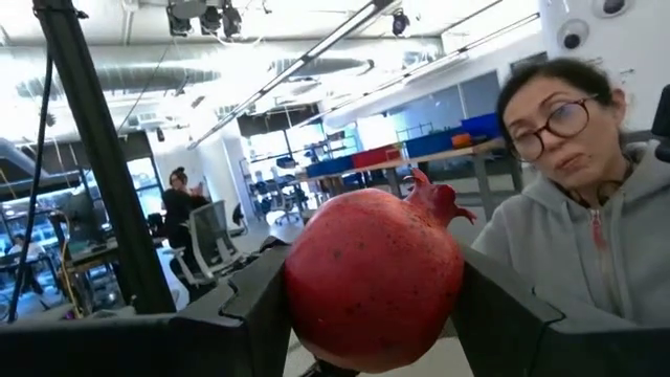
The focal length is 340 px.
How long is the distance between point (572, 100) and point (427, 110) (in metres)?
4.55

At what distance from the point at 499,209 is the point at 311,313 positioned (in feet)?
1.94

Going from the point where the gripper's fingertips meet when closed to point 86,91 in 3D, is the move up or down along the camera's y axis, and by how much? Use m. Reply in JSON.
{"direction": "up", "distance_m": 0.146}

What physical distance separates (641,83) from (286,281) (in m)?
3.44

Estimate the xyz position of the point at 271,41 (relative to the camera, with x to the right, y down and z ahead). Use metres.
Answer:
(-0.809, -1.843, 4.143)

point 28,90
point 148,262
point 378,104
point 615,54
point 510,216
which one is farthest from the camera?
point 378,104

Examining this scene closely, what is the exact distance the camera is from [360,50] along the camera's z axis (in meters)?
4.55

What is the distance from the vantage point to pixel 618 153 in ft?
1.51

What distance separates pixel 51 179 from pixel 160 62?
202.1cm

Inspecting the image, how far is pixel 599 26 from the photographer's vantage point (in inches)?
104.51

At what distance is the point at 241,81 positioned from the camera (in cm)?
440.2

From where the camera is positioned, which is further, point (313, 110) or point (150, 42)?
point (313, 110)

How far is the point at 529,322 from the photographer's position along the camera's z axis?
64 millimetres

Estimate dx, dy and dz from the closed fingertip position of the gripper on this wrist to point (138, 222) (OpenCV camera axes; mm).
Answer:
(-272, 22, 334)

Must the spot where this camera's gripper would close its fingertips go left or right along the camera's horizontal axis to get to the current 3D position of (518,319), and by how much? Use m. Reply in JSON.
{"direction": "right", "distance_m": 0.026}

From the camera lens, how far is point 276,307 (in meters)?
0.08

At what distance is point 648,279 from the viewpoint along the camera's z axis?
449 mm

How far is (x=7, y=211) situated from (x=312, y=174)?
3518 millimetres

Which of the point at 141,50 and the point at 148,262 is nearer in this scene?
the point at 148,262

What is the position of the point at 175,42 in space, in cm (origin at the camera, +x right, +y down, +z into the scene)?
(-181.1, -166.4, 375.3)

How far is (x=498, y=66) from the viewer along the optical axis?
4.29 meters

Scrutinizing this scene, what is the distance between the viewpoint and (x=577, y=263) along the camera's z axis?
1.630 feet

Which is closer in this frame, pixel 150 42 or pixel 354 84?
pixel 150 42

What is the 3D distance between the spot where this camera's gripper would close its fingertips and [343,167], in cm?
377.4

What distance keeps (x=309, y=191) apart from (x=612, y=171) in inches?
184.68

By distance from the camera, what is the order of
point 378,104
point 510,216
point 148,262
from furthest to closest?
1. point 378,104
2. point 510,216
3. point 148,262

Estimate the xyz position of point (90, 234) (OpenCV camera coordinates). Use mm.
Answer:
(-2152, 370, 2924)
